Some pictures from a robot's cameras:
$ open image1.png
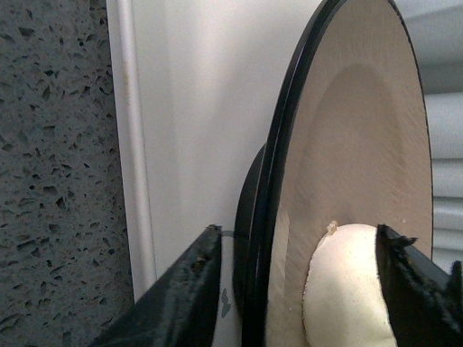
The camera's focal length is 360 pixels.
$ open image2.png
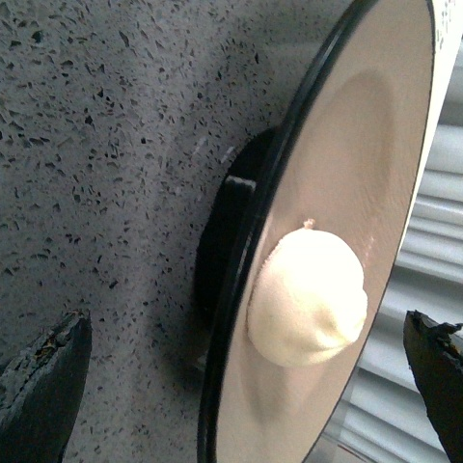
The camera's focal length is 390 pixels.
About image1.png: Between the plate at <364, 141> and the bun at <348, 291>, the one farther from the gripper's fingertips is the plate.
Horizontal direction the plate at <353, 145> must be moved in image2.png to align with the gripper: left.
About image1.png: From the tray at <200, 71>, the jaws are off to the right as seen in the photo.
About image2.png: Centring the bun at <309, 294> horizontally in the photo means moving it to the left.
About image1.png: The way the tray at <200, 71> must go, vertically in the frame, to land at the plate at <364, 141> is down.
